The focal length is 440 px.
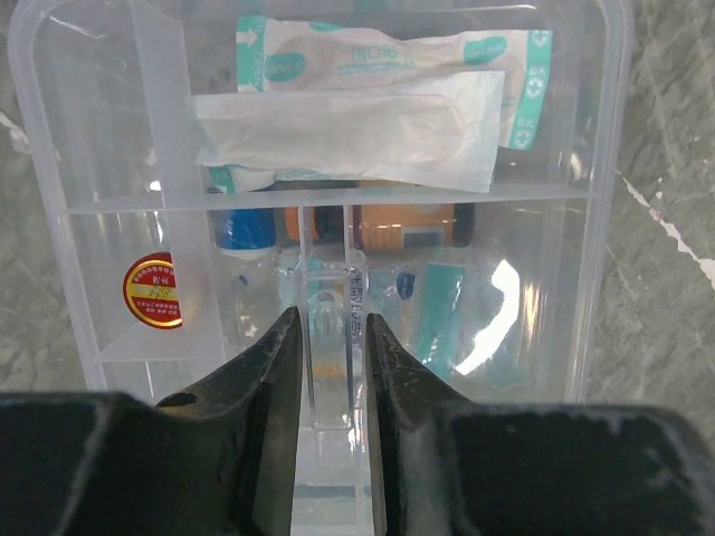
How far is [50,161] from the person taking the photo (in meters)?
0.260

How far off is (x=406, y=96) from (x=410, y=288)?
128 millimetres

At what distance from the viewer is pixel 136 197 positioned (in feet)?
0.882

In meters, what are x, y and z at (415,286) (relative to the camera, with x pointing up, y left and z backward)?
(-0.008, -0.032, -0.237)

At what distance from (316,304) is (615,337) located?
0.745 feet

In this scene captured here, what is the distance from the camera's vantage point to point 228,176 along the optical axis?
140mm

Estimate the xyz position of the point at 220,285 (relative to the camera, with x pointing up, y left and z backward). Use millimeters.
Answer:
(-9, 82, -264)

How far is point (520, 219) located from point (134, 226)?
23.9 cm

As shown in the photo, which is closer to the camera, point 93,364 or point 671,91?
point 671,91

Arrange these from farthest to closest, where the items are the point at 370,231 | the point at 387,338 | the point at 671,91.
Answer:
1. the point at 671,91
2. the point at 370,231
3. the point at 387,338

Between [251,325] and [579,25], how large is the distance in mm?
257

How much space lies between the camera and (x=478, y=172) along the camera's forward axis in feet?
0.435

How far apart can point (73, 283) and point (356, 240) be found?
0.193 metres

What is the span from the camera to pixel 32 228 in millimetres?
275

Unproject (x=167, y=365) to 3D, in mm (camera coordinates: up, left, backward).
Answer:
(-63, 126, -290)

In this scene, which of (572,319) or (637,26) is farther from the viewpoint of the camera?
(572,319)

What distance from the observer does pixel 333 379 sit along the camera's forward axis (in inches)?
6.60

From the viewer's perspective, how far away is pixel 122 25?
24.7cm

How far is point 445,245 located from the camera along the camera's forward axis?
232 mm

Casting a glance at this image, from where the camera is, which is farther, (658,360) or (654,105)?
(658,360)

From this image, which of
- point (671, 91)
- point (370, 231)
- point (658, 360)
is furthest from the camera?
point (658, 360)

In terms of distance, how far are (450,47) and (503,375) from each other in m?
0.222

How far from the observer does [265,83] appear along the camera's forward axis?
0.134 m
